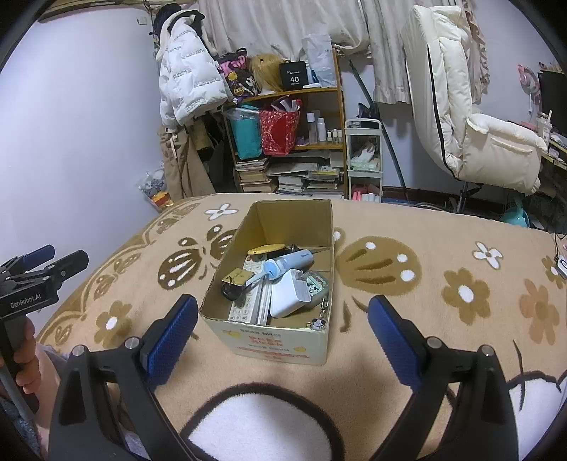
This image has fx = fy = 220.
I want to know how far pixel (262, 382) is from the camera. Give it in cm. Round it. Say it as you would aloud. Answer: twenty-four centimetres
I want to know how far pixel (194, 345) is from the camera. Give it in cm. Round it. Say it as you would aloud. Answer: thirty centimetres
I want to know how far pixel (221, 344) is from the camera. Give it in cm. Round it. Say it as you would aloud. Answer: thirty centimetres
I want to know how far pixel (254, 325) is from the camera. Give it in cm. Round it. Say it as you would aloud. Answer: twenty-one centimetres
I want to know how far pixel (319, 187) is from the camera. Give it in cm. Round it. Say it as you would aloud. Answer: one hundred thirty centimetres
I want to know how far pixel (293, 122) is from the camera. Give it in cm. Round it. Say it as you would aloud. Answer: one hundred three centimetres
